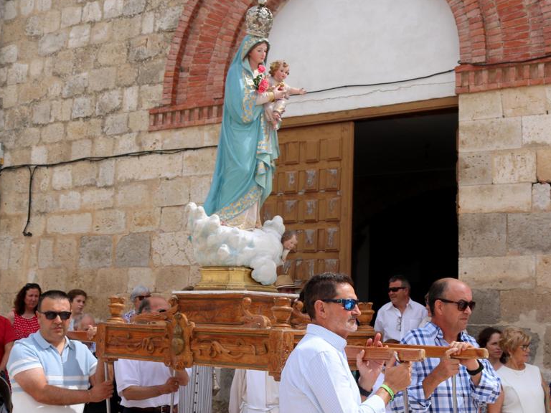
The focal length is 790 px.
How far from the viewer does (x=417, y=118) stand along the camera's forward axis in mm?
9649

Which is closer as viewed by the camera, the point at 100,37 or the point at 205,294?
the point at 205,294

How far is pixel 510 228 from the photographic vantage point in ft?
21.9

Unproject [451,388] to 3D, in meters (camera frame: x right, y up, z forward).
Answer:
(0.88, -0.90, 3.86)

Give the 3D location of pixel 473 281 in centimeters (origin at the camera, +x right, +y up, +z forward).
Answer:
(173, -65, 676)

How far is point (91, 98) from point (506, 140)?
5083mm

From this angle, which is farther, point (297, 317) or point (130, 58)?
point (130, 58)

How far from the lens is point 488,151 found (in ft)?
22.6

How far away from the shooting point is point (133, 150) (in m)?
9.08

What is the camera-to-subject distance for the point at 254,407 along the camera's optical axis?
5.17 metres

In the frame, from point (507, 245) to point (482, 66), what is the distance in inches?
64.5

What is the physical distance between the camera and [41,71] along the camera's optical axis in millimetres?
10090

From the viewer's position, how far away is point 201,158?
8.57 metres

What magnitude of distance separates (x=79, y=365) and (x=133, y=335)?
389 mm

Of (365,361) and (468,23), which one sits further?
(468,23)

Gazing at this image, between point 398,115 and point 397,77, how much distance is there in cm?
37

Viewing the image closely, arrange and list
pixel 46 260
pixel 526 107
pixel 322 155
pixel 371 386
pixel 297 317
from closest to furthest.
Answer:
pixel 371 386
pixel 297 317
pixel 526 107
pixel 322 155
pixel 46 260

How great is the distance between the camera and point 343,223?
774cm

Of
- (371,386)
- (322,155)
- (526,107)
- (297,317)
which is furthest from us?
(322,155)

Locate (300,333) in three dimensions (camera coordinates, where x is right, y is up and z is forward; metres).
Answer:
(0.11, -0.57, 3.55)

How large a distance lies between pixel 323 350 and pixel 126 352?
155cm

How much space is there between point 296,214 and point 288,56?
1765 mm

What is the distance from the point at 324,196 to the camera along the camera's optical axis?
7912 millimetres
